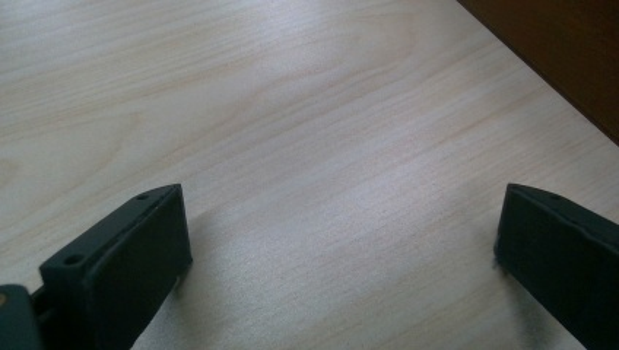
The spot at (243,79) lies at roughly 13.0 cm from the camera.
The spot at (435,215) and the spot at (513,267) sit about 2.8 cm from each other.
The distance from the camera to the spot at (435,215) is 10.5 cm.
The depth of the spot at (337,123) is 12.1 cm.
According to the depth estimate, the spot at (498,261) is 9.8 cm from the camera.
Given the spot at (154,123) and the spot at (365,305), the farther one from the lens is the spot at (154,123).
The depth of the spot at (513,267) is 8.1 cm.
